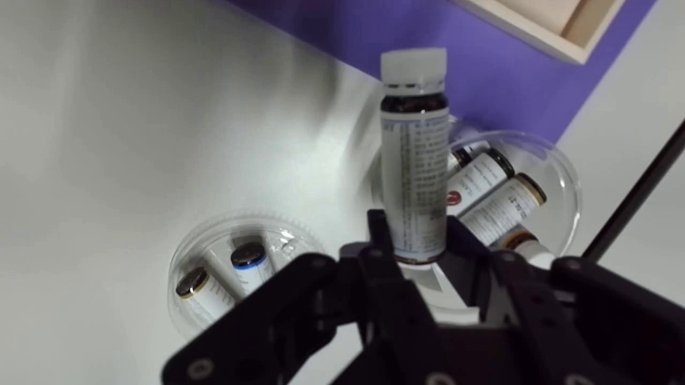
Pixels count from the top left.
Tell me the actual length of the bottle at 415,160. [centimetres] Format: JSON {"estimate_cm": 8.1}
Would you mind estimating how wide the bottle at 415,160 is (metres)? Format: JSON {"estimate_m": 0.026}
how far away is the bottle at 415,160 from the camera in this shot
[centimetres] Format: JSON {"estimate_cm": 14.6}
